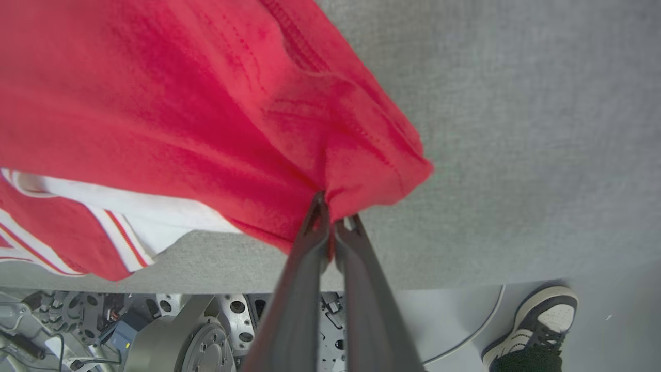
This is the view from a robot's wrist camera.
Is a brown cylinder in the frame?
no
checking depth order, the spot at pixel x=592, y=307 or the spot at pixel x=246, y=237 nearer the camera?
Comparing how far the spot at pixel x=592, y=307 and the spot at pixel x=246, y=237 are from the camera, the nearer is the spot at pixel x=246, y=237.
